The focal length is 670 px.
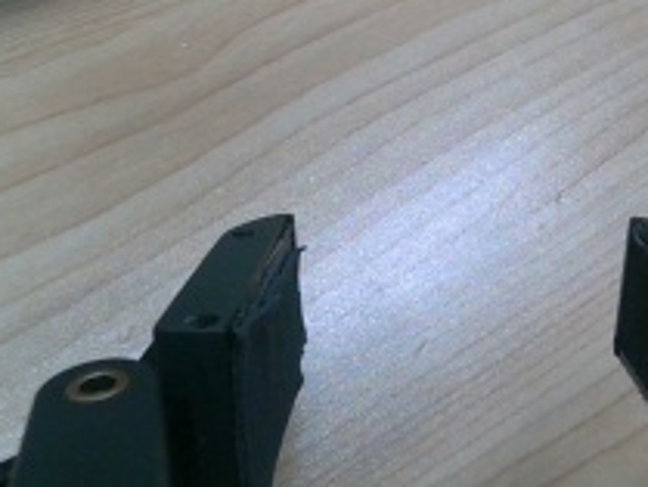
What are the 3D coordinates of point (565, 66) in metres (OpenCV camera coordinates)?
(0.062, -0.046, 0.168)

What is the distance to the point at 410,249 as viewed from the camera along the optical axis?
14.0cm

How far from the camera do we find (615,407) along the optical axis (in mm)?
127

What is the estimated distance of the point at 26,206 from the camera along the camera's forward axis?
5.45 inches

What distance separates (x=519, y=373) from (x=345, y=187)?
0.05 m

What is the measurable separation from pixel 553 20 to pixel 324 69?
66 millimetres

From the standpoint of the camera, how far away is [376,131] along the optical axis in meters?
0.15

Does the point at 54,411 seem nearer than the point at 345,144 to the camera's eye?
Yes

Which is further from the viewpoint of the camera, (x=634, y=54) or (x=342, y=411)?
(x=634, y=54)

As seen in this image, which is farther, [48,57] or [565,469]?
[48,57]

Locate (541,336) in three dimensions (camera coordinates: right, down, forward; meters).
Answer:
(0.045, 0.019, 0.133)

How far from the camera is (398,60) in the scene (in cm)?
16.4

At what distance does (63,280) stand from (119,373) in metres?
0.06

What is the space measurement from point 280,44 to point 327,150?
31mm

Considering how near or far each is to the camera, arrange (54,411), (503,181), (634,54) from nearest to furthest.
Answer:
1. (54,411)
2. (503,181)
3. (634,54)

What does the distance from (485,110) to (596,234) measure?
0.04m

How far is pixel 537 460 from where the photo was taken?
4.78 inches

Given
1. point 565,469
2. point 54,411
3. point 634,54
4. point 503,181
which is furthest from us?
point 634,54

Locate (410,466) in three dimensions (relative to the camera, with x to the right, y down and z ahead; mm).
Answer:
(16, 41, 120)

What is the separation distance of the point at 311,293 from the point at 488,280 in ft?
0.12

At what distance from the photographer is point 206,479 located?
0.259 ft

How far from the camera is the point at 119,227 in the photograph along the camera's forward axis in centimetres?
13.8

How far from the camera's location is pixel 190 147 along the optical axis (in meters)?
0.15
